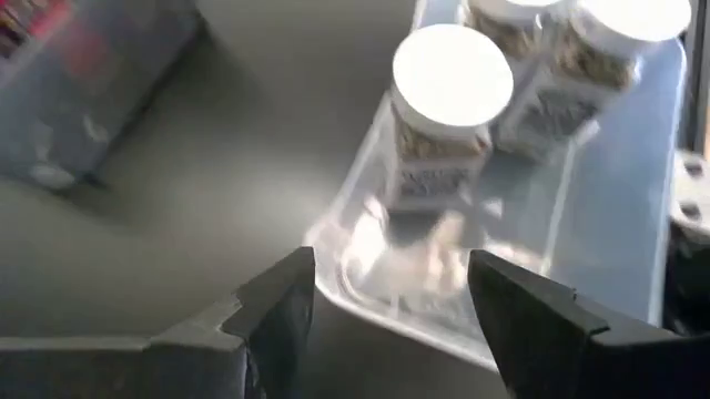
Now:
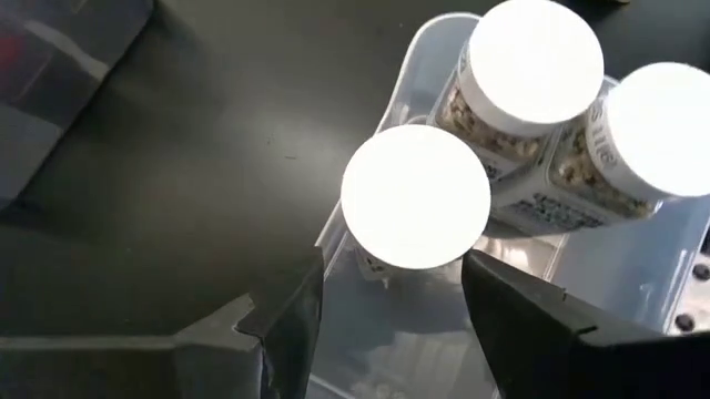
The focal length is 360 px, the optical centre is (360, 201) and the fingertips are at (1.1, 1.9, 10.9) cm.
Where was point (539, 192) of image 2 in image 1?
[543, 89]
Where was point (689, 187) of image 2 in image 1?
[656, 33]
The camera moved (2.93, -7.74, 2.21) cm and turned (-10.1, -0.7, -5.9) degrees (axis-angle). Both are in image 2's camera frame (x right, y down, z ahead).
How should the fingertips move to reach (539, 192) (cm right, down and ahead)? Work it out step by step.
Same point in image 1: (543, 89)
Lens distortion: small
With the camera's turn undone = (543, 89) rotated by (10.1, 0.7, 5.9) degrees = (577, 36)
Disparity in y = 36 - 192 = -156 px
Pixels from centre = 36 - 201 = -165 px
Depth = (focal length * move down - pixels from centre * move ahead) / disparity = (360 * (-7.74) - (-165) * 2.21) / (-156) = (-2786.4 - (-364.65)) / (-156) = -2421.75 / (-156) = 15.5 cm
Right of the camera = (x - centre x) * depth / focal length = (539 - 360) * 15.5 / 360 = 7.7 cm
Down from the camera = (y - centre y) * depth / focal length = (192 - 201) * 15.5 / 360 = -0.4 cm
Offset = (right, down, depth) - fingertips = (7.7, -0.4, 15.5) - (1.1, 1.9, 10.9) = (6.6, -2.3, 4.6) cm
Is that point where the fingertips would close? no
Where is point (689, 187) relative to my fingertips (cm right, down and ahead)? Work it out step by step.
Same point in image 1: (656, 33)
Lens distortion: small
With the camera's turn undone = (656, 33) rotated by (10.1, 0.7, 5.9) degrees = (715, -18)
Disparity in y = -18 - 187 = -205 px
Pixels from centre = -18 - 201 = -219 px
Depth = (focal length * move down - pixels from centre * move ahead) / disparity = (360 * (-7.74) - (-219) * 2.21) / (-205) = (-2786.4 - (-483.99)) / (-205) = -2302.41 / (-205) = 11.2 cm
Right of the camera: about 10.4 cm
Down from the camera: about -0.4 cm
Offset = (right, down, depth) - fingertips = (10.4, -0.4, 11.2) - (1.1, 1.9, 10.9) = (9.3, -2.3, 0.3) cm
Is that point where the fingertips would close? no
